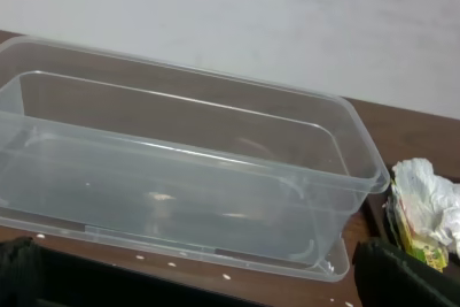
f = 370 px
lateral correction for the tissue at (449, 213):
right
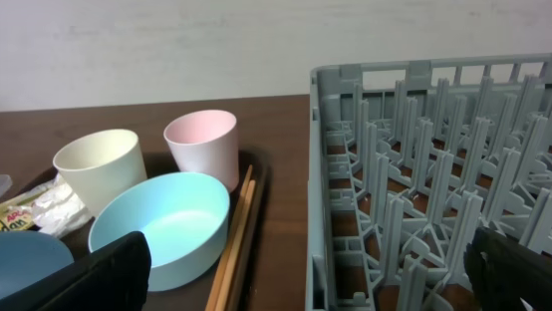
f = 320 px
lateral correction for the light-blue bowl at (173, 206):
left
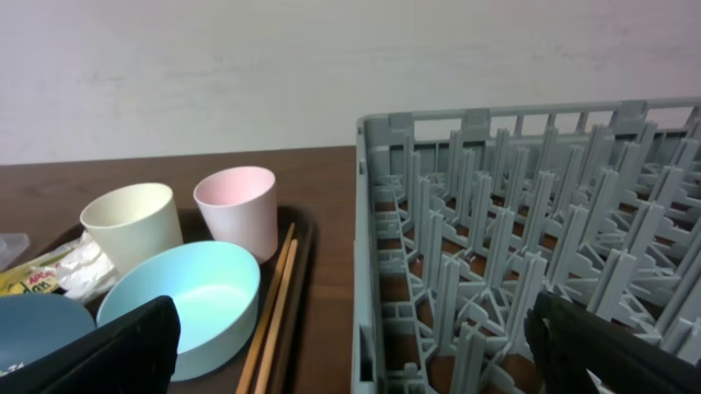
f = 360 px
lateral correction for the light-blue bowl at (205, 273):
left
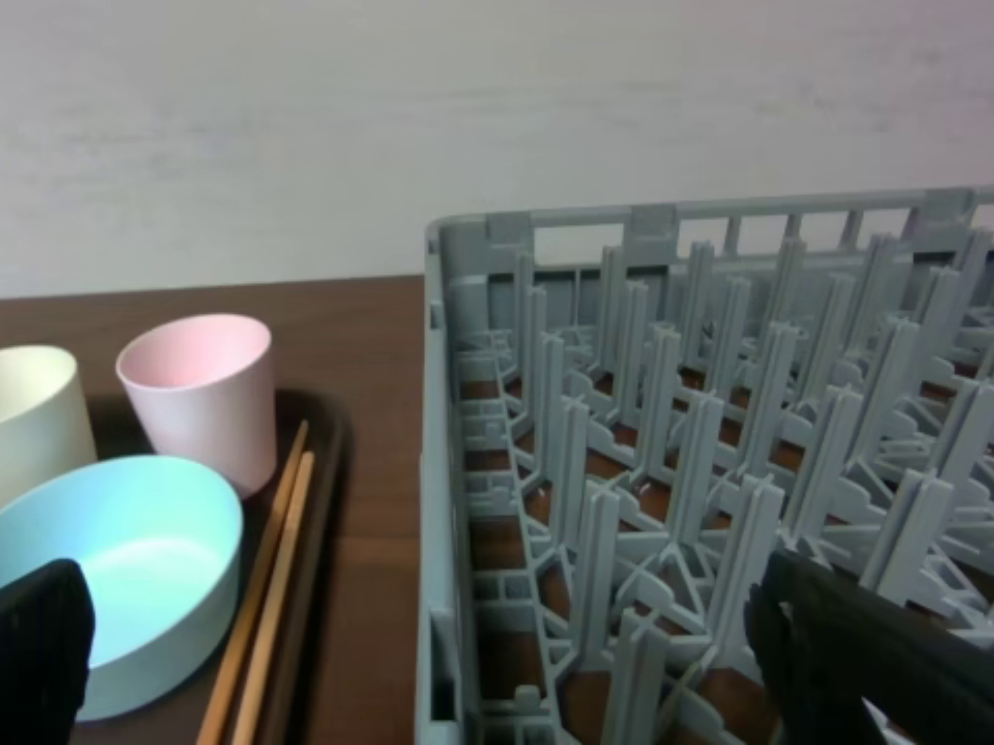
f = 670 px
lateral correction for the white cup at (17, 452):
left
